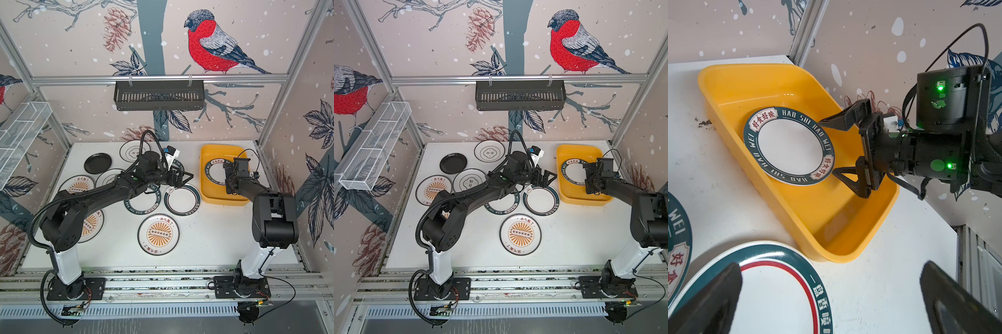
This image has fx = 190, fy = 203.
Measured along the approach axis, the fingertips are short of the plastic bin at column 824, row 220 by 19 centimetres.
